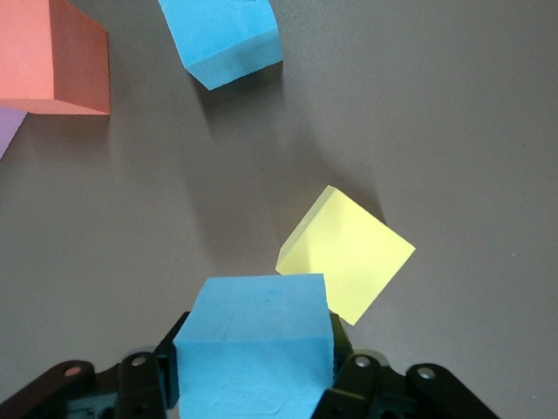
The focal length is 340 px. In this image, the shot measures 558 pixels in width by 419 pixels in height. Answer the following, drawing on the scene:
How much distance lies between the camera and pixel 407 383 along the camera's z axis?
0.107 metres

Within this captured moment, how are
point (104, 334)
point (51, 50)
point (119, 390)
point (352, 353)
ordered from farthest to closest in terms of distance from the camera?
1. point (104, 334)
2. point (51, 50)
3. point (352, 353)
4. point (119, 390)

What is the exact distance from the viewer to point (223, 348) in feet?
0.398

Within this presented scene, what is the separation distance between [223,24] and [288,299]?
15.6cm

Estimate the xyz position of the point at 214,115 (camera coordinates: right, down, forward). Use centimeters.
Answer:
(-5.1, -7.4, 25.6)

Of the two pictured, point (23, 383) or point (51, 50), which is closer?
point (51, 50)

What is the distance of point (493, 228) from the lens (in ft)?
0.846

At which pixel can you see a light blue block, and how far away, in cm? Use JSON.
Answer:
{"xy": [257, 340], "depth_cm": 12.0}

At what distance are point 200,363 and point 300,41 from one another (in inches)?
8.79

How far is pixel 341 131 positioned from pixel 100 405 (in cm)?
21.7

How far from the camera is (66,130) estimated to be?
262 millimetres

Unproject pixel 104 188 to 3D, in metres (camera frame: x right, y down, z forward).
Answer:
(-0.141, -0.019, 0.267)

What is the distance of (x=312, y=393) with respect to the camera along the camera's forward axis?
12.2 centimetres

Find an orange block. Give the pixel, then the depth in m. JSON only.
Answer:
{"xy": [52, 56], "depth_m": 0.197}

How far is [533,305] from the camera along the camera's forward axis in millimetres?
264

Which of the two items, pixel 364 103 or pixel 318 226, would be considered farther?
pixel 364 103

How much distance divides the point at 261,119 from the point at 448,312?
0.212 metres

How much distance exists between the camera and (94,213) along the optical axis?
270 mm

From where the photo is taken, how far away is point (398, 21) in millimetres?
242

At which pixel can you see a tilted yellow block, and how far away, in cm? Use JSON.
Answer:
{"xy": [349, 257], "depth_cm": 20.5}
